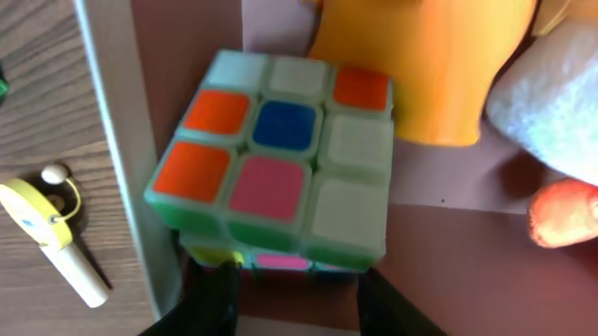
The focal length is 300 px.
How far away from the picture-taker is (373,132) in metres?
0.081

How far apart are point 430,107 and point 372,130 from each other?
2.4 centimetres

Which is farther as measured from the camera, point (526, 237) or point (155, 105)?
point (526, 237)

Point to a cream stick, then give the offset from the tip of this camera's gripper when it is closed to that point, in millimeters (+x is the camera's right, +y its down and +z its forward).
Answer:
(77, 276), offset (-147, 38, 104)

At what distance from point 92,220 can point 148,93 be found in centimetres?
17.1

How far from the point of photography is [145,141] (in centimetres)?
7.0

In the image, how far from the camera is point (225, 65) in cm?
8.9

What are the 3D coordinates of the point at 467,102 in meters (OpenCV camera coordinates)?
(0.051, -0.020, 0.093)

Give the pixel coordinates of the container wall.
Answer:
[120,140]

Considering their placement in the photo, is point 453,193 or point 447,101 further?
point 453,193

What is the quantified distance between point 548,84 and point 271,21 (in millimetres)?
104

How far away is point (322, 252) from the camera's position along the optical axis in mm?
70

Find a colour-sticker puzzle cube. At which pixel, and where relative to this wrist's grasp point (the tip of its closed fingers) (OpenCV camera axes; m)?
(278, 159), offset (-0.004, -0.036, -0.019)

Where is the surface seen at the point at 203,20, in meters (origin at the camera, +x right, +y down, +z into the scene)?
(-0.030, -0.045, 0.092)

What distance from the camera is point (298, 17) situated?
12.8 cm

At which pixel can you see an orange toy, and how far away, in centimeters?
[420,65], 8.6 centimeters

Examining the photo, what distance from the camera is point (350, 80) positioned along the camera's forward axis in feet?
0.292

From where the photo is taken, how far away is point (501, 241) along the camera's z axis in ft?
0.457

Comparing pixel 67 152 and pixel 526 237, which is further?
pixel 67 152

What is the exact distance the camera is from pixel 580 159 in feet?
0.311

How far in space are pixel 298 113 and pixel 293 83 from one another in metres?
0.010
